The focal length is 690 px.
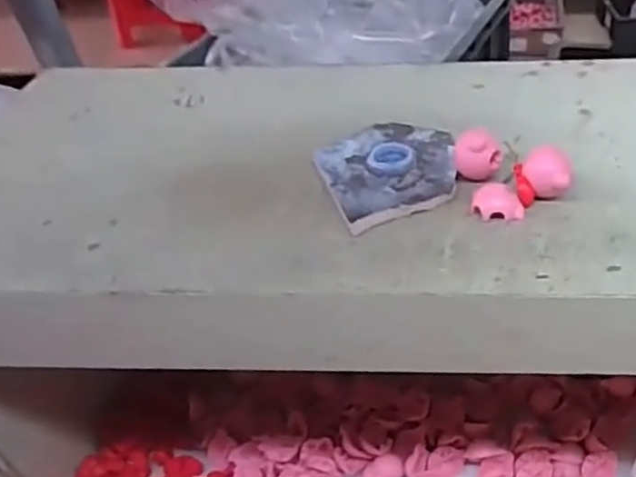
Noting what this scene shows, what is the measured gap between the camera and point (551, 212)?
1.303 feet

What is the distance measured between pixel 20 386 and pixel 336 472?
0.249 meters

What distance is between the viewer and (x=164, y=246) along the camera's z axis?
440mm

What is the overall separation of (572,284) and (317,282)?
13.7 centimetres

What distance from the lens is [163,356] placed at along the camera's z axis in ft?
1.390

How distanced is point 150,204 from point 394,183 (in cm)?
15.4

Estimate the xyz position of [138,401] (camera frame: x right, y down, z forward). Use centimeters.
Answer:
(-15.5, 14.8, 65.5)

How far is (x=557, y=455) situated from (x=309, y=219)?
30.5 centimetres

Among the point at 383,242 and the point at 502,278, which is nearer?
the point at 502,278

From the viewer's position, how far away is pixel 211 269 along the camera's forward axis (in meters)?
0.423

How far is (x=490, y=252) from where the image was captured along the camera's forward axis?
0.380 meters

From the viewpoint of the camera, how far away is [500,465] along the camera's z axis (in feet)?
1.828

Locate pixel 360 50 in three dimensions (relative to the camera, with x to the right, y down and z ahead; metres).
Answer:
(0.070, -0.263, 1.050)

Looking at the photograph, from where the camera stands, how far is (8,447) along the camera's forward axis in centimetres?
61.2

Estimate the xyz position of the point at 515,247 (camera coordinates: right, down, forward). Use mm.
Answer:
(111, 4, 379)

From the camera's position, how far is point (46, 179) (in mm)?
529

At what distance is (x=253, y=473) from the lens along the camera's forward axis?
0.599 metres

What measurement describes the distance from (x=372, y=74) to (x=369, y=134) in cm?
11.3

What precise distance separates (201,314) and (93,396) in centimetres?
26.4
